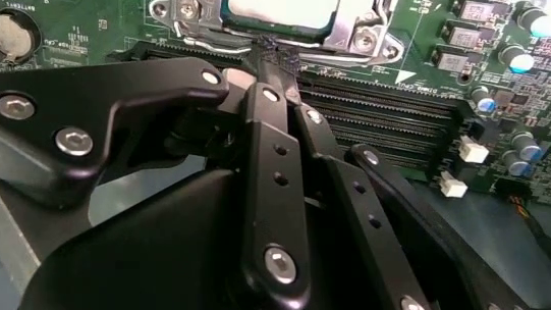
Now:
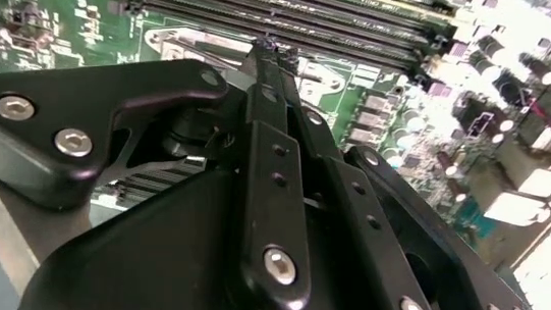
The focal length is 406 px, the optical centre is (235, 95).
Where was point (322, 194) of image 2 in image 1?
on the gripper
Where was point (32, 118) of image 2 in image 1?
on the gripper
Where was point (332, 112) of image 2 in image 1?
out of view
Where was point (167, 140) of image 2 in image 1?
on the gripper
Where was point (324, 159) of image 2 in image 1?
on the gripper
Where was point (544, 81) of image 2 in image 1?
out of view
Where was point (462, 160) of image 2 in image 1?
out of view
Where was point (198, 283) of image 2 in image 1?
on the gripper
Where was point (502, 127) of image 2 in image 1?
out of view
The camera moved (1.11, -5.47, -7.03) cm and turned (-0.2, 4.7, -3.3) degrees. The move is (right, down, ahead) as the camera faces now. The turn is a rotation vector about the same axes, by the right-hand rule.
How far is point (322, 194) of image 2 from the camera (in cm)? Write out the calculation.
Match in image 1: it moves with the camera, so can't triangulate
Depth by eye ≈ 9.4 cm
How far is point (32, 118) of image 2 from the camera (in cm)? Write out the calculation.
Match in image 1: it moves with the camera, so can't triangulate
Depth by eye ≈ 7.2 cm
